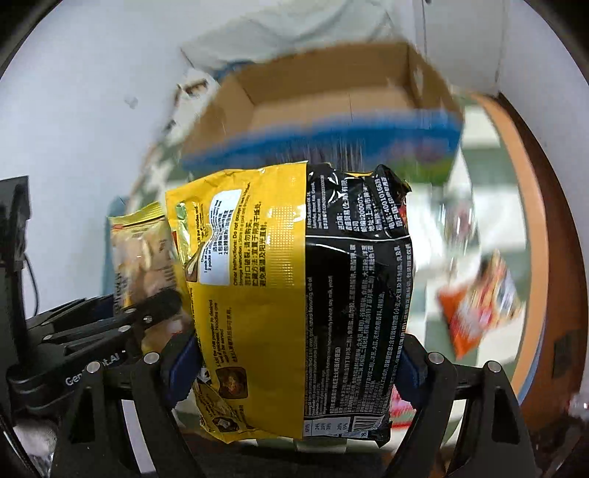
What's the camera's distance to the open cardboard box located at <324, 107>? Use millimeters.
Depth: 368 millimeters.
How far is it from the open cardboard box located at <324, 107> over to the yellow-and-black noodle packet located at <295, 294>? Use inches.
~16.4 inches
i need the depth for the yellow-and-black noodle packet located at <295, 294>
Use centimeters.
The yellow-and-black noodle packet located at <295, 294> sits about 7.4 centimeters away.
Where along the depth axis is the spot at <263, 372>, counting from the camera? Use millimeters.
It's about 80 millimeters away.
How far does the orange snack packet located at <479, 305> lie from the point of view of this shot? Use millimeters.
Around 187 millimeters.
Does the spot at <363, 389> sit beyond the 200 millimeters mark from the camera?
No
